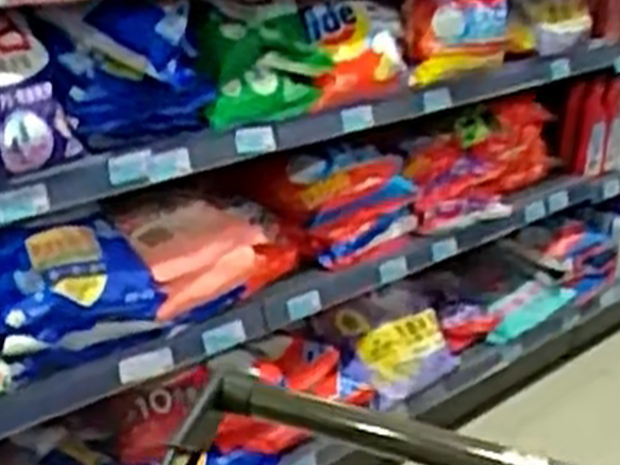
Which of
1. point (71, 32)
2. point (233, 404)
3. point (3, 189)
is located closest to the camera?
point (233, 404)

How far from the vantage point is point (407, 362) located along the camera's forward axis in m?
1.987

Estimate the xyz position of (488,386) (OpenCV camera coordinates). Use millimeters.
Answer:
(368, 318, 2290)

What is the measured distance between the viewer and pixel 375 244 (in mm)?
1875

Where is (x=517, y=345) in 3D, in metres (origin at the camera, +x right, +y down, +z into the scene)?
(0.423, 0.233, 2.279)

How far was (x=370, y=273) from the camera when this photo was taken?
6.259ft

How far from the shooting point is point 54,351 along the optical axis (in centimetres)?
145.3

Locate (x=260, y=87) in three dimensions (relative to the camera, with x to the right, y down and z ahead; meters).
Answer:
(-0.074, -0.210, 1.599)

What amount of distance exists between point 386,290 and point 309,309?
0.655 ft

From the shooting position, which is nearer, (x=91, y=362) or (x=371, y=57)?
(x=91, y=362)

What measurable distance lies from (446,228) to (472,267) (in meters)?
0.300

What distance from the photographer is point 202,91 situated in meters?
1.520

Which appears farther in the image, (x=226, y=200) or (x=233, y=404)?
(x=226, y=200)

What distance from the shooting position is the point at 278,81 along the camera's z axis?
1.620m

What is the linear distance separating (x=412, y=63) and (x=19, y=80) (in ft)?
2.180

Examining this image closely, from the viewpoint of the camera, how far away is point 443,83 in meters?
1.808

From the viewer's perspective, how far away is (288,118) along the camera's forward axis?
1584 millimetres

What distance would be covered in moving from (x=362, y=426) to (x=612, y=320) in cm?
191.0

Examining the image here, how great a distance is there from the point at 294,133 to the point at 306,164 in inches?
8.93

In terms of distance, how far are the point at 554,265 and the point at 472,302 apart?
216 mm

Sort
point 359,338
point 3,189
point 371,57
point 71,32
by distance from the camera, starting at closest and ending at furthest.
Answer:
point 3,189 → point 71,32 → point 371,57 → point 359,338

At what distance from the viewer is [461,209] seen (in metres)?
1.986

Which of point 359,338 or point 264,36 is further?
point 359,338
